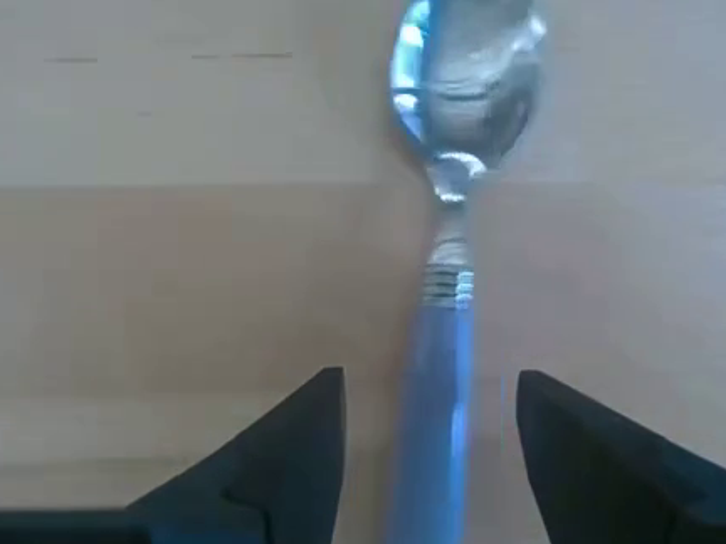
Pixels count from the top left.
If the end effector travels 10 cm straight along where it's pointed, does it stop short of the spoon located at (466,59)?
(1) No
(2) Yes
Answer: 1
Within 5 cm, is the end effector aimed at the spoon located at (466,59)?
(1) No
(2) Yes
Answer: 1
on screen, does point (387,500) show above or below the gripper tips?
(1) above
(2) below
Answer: 2
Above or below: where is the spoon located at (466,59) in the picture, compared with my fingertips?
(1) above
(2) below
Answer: 1
